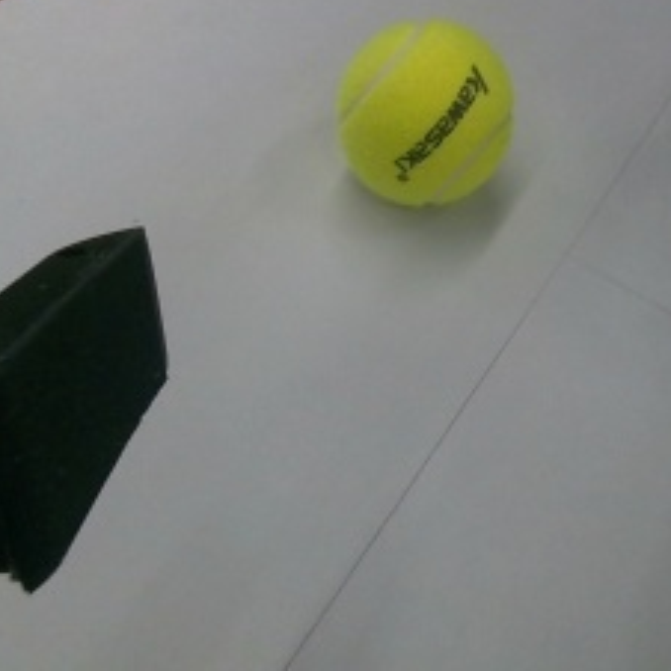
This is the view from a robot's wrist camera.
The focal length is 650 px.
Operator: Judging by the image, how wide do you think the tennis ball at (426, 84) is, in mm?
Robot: 61 mm
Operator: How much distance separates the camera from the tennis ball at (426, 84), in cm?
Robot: 21.1 cm
